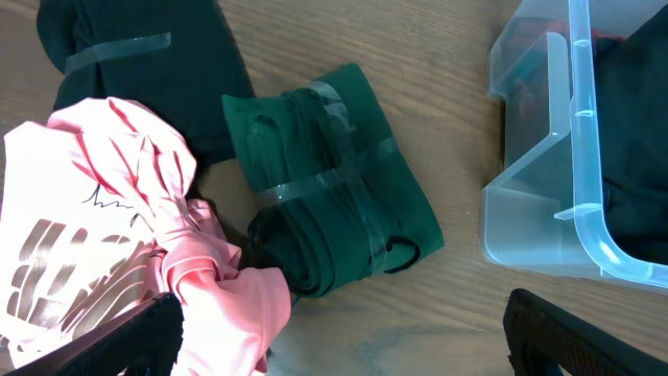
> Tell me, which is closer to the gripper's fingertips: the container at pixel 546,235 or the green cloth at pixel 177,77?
The container.
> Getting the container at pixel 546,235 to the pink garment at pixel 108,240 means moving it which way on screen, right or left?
Left.
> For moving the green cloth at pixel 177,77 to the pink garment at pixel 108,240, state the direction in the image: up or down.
Down.
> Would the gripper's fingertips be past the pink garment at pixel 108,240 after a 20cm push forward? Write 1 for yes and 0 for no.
1
